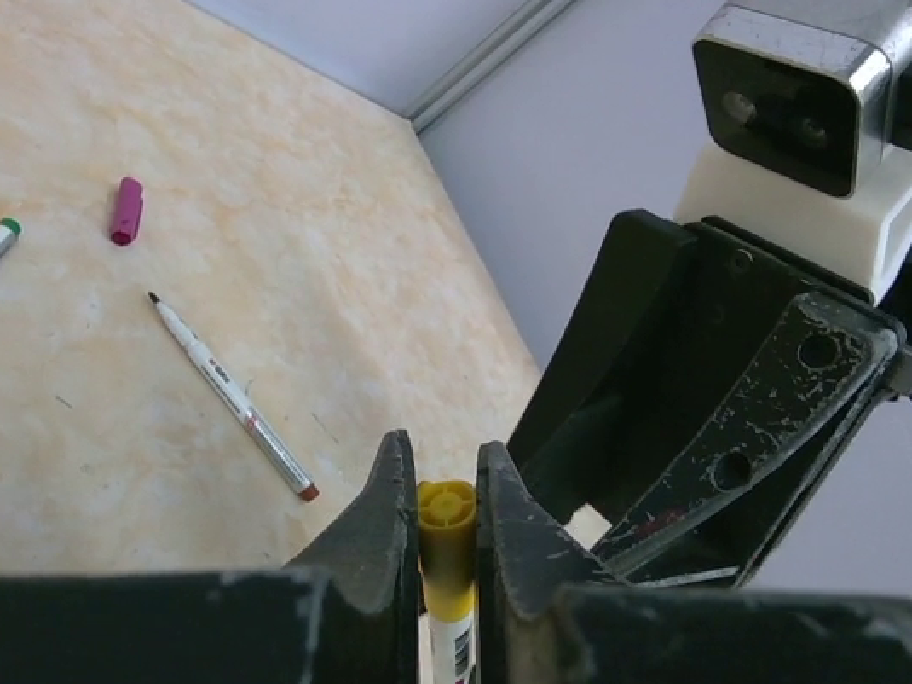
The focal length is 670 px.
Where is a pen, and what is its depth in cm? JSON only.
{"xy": [224, 384], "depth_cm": 34.2}
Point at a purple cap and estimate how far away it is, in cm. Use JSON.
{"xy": [128, 198], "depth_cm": 35.2}
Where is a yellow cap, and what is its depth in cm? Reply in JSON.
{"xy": [447, 504], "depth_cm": 12.2}
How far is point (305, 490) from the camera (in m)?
0.352
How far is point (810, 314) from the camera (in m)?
0.148
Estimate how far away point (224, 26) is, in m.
0.551
